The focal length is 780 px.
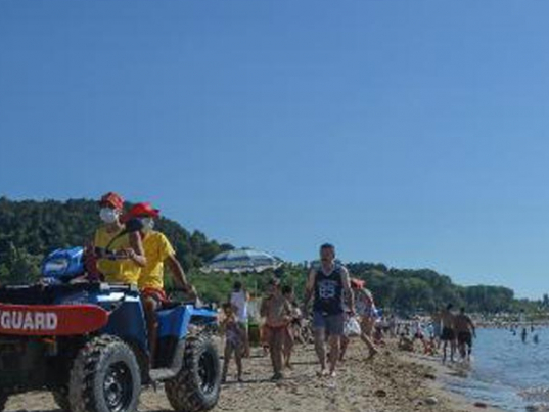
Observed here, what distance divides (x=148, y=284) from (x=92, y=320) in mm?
1488

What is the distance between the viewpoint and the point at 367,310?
18353mm

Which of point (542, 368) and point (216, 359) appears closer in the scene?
point (216, 359)

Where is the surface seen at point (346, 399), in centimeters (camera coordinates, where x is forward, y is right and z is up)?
(900, 82, -222)

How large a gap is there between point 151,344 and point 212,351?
0.83 meters

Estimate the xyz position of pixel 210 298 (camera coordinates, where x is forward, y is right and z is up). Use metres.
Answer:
(60.37, -4.97, -7.12)

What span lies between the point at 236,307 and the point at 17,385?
1012 cm

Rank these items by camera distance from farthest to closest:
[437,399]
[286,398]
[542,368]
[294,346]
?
[542,368] → [294,346] → [437,399] → [286,398]

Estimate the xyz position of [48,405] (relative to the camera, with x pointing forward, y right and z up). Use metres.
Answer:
(8.14, -2.36, -2.08)

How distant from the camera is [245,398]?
28.8 ft

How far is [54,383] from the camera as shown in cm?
608

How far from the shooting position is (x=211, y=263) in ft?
91.9

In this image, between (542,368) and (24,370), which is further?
(542,368)

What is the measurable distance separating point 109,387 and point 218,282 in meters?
71.3

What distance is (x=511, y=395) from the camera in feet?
54.3

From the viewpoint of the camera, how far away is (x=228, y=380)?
36.9ft

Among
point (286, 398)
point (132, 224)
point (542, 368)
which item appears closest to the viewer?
point (132, 224)

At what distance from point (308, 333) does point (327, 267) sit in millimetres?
16419

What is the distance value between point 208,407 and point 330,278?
139 inches

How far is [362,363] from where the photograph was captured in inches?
670

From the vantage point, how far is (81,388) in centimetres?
559

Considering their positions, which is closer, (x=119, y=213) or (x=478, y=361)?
(x=119, y=213)

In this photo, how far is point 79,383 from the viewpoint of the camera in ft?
18.3
